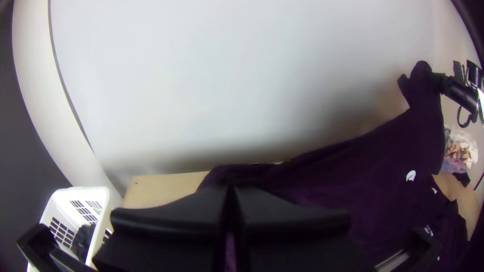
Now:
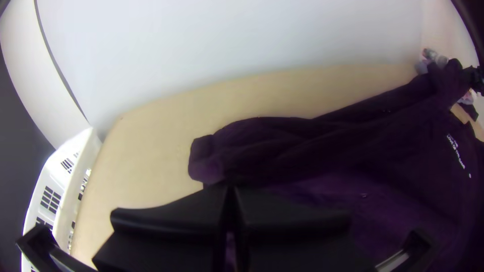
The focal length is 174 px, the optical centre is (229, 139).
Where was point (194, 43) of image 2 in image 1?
[209, 110]
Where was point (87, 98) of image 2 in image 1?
[97, 136]
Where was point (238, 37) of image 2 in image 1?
[253, 109]
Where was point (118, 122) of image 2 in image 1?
[134, 187]
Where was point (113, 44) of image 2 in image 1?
[127, 92]
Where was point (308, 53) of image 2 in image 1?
[316, 125]
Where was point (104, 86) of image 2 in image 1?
[115, 130]
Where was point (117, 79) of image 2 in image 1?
[129, 128]
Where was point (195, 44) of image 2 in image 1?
[210, 111]
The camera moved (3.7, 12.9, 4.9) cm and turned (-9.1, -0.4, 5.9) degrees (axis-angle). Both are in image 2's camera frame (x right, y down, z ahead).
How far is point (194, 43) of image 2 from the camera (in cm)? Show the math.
Same point in image 1: (209, 110)
Lens distortion: too large to triangulate
Depth ≈ 47.8 cm
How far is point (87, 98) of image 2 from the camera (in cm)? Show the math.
Same point in image 1: (97, 136)
Lens distortion: too large to triangulate
Depth ≈ 56.6 cm
